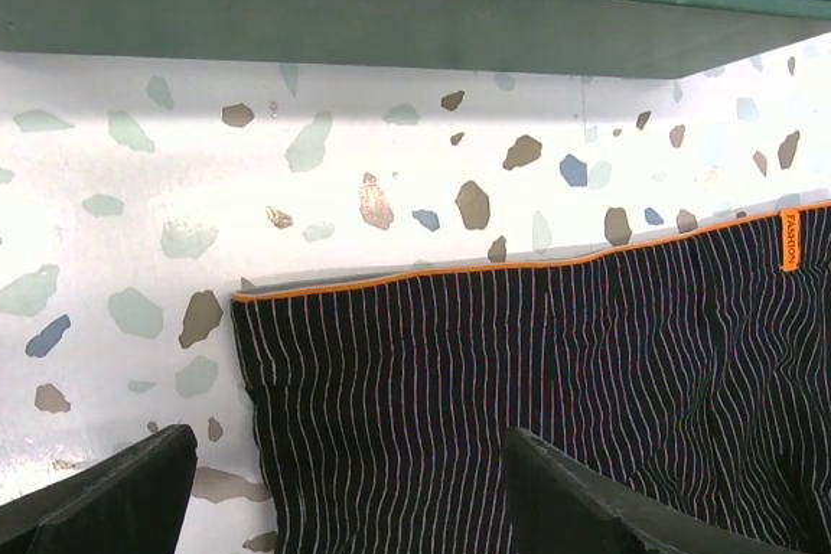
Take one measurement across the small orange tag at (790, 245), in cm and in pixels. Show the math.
True size ≈ 3.0 cm
Opposite edges: (790, 209), (790, 271)
Apparent size = 271 - 209 = 62 px
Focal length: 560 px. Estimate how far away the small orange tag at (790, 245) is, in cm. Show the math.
Depth = focal length × true size / apparent size = 560 × 3.0 / 62 = 27.1 cm
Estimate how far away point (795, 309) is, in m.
0.280
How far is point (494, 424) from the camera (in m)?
0.227
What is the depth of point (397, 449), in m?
0.215
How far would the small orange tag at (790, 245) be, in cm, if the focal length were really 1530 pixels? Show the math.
Depth = focal length × true size / apparent size = 1530 × 3.0 / 62 = 74.0 cm
